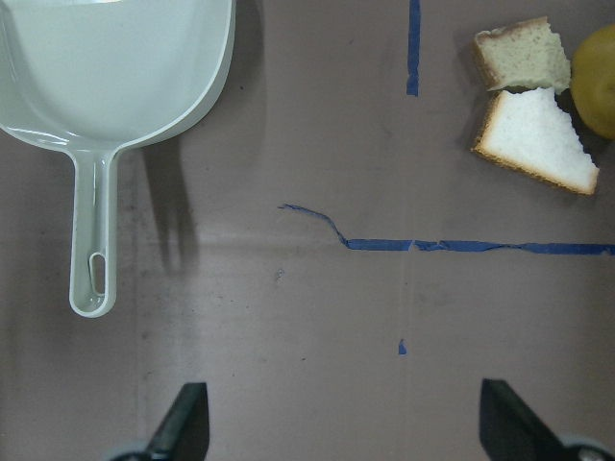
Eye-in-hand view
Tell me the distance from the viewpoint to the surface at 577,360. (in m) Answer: The camera is 0.407 m from the surface at 577,360.
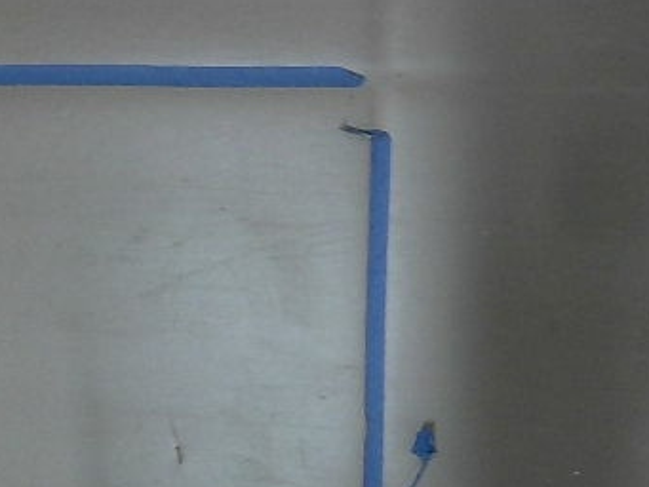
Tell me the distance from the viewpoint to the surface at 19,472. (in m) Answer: The camera is 0.484 m from the surface at 19,472.
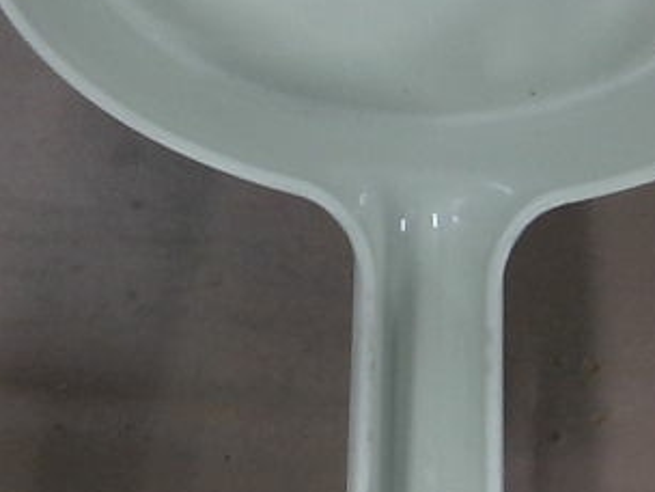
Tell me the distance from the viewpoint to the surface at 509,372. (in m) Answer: The camera is 0.272 m from the surface at 509,372.
